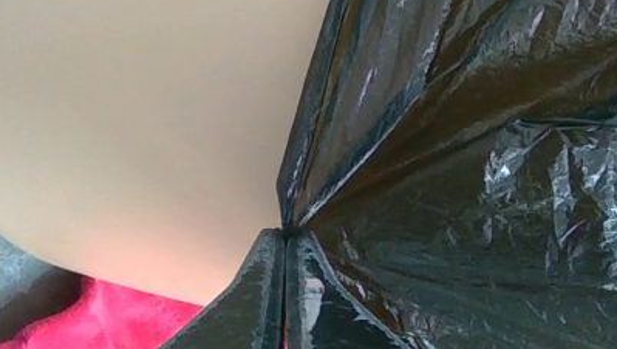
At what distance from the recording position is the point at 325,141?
0.137 meters

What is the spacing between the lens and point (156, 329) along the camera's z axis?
335 millimetres

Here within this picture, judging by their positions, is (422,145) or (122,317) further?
(122,317)

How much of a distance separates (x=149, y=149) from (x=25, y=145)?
0.046 meters

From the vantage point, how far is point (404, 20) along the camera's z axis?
0.438ft

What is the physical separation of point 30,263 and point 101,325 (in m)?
0.040

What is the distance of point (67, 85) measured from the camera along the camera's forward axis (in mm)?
181

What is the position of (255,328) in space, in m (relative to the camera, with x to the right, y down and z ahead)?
(-0.007, 0.020, 0.089)

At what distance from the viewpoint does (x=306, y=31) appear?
15.3 cm

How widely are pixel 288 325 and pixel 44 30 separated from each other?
0.127 meters

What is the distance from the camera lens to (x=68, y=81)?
0.181m

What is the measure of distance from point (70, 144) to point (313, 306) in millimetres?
120

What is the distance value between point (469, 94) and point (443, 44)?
0.011m

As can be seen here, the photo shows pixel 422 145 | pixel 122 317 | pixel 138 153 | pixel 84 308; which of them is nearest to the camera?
pixel 422 145

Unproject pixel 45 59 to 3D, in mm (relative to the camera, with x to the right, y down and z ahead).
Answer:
(-73, -32, 181)

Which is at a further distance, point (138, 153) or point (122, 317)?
point (122, 317)

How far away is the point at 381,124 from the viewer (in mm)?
134

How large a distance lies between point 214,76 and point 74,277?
0.185m

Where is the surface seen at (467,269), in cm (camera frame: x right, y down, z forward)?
(3.3, 2.0, 14.3)

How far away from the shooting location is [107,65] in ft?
0.571

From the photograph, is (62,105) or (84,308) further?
(84,308)

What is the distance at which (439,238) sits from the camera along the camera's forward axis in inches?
5.55

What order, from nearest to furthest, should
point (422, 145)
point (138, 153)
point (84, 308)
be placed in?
point (422, 145), point (138, 153), point (84, 308)
